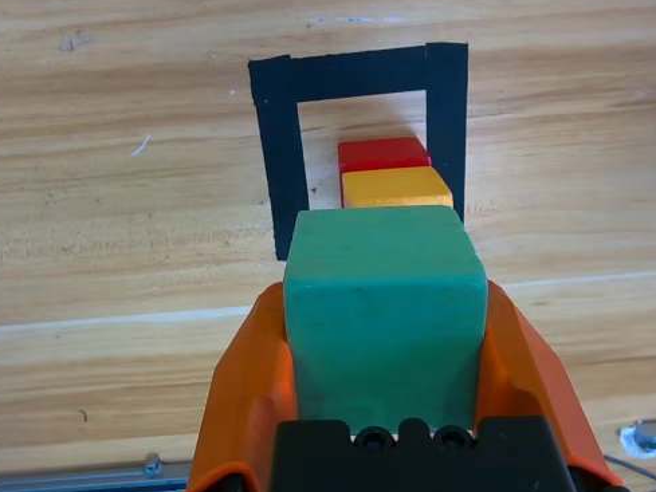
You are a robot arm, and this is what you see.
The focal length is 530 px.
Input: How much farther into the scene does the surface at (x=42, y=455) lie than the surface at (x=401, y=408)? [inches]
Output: 9.2
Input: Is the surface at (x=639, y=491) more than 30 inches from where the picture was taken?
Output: Nope
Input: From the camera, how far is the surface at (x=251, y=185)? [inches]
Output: 10.8
